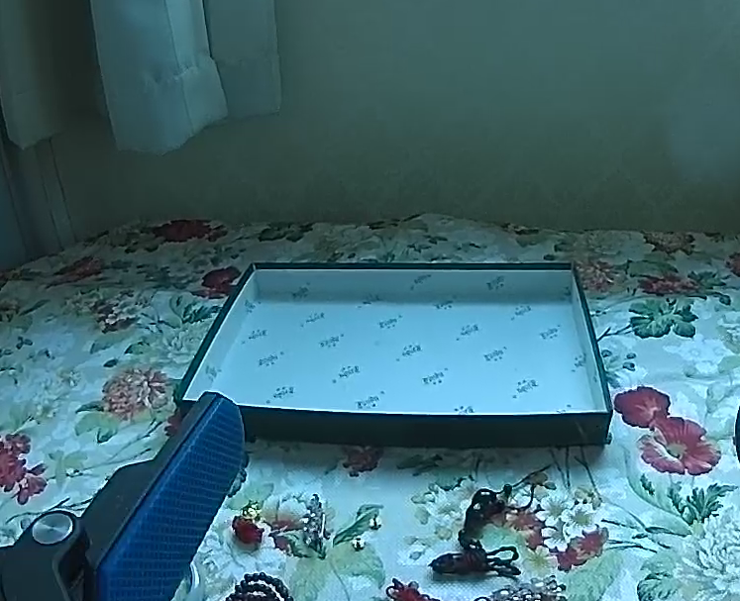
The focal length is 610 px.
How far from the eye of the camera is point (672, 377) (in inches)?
18.33

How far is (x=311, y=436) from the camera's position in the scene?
45.3 cm

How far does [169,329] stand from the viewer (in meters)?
0.601

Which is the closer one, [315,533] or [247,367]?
[315,533]

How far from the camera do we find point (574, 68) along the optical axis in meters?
0.693

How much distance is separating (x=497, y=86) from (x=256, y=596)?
2.091 feet

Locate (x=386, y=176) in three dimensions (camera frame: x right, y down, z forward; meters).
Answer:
(0.021, -0.167, 0.817)

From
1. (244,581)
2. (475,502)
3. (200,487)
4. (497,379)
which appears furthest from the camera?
(497,379)

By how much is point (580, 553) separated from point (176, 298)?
0.484m

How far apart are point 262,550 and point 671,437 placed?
30.6 cm

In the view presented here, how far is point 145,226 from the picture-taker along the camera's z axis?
855 millimetres

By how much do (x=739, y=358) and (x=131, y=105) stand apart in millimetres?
668

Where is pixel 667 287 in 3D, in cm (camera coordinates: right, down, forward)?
(32.0, -0.9, 60.5)

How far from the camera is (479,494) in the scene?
15.16 inches

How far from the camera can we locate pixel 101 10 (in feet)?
1.826

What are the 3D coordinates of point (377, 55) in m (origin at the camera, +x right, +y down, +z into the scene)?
(0.003, -0.309, 0.733)

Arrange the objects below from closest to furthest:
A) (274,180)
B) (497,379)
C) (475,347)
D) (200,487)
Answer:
(200,487) → (497,379) → (475,347) → (274,180)

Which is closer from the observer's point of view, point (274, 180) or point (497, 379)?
point (497, 379)

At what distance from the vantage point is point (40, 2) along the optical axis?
65.4 cm

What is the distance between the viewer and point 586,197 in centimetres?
77.6

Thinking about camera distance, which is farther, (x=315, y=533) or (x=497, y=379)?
(x=497, y=379)

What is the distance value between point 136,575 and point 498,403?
0.414 metres

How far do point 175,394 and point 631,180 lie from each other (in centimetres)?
62.4
